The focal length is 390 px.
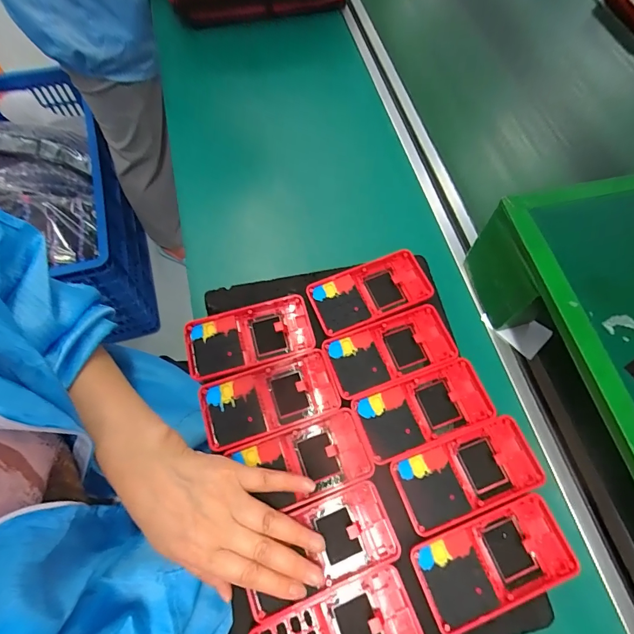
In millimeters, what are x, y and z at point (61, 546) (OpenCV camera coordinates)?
(-175, 157, 264)

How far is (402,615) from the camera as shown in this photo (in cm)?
29.6

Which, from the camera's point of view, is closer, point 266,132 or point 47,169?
point 266,132

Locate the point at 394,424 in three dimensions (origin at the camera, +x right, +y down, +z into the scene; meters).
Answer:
(0.070, 0.098, 0.351)

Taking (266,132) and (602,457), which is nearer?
(602,457)

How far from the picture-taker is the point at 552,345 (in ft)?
1.302

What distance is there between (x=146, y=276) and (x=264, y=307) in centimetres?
94.4

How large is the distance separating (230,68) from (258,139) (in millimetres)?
130

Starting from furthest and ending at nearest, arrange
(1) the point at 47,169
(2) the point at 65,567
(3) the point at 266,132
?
(1) the point at 47,169
(3) the point at 266,132
(2) the point at 65,567

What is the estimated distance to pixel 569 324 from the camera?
0.307 meters

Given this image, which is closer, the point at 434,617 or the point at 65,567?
the point at 65,567

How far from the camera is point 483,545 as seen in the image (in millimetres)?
317

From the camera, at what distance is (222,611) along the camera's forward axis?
0.381 metres

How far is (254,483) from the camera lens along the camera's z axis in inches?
12.09

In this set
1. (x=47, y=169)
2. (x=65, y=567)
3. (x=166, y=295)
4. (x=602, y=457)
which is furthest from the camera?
(x=166, y=295)

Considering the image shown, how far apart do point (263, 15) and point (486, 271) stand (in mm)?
567

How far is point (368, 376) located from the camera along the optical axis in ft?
1.202

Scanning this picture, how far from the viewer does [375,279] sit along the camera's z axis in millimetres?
424

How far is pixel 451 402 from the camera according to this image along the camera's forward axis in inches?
14.43

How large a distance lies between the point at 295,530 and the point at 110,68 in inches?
32.76

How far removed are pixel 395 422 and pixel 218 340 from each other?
0.186 metres

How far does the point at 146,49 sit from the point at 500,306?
755mm

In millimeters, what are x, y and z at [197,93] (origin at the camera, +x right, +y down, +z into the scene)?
(-242, -454, 785)
